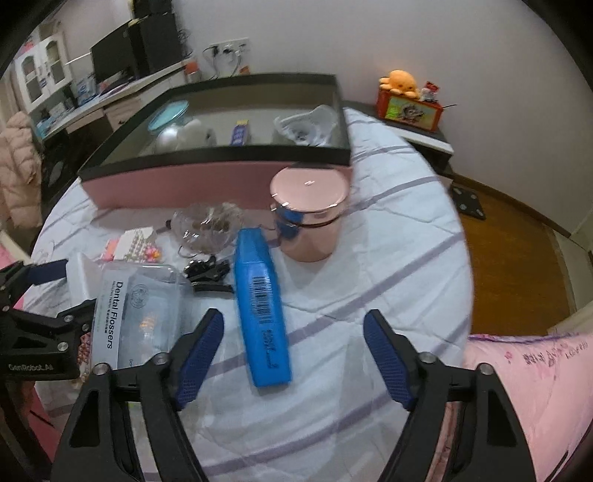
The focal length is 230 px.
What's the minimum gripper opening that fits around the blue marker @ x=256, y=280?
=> 24 mm
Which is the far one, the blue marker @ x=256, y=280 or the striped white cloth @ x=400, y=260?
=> the striped white cloth
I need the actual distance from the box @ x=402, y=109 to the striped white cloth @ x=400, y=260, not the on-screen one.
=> 1116 mm
